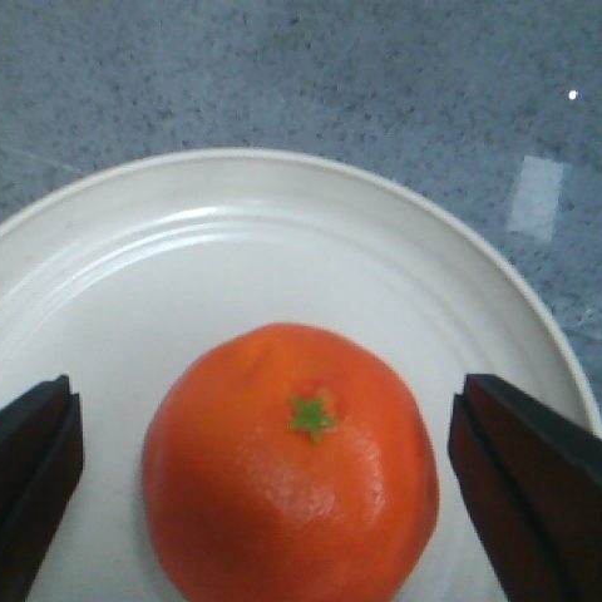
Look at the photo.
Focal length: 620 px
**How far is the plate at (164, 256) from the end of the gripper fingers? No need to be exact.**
4 inches

